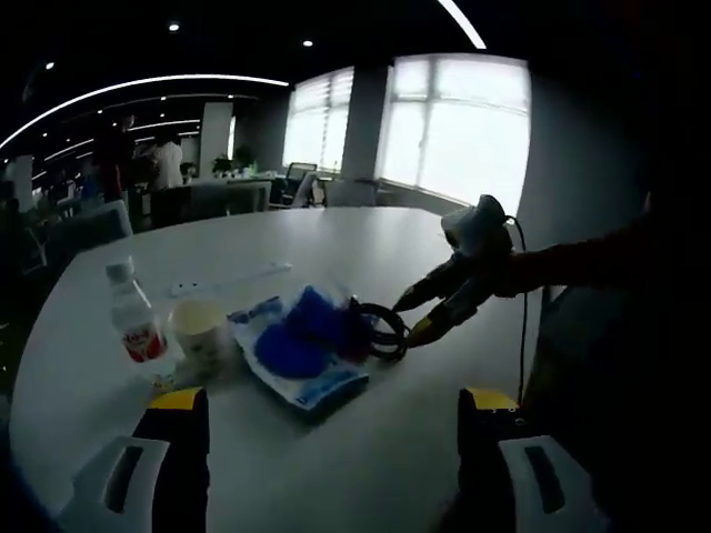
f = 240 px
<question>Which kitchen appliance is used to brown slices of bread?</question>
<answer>A toaster</answer>
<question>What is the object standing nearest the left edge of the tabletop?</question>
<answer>It is a clear plastic bottle with a red and white label.</answer>
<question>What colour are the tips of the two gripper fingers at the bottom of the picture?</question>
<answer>Yellow and black</answer>
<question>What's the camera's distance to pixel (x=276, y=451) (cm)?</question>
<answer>roughly 19.6cm</answer>
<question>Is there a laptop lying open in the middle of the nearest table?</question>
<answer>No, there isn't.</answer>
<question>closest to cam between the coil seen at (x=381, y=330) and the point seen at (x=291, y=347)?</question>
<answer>the point seen at (x=291, y=347)</answer>
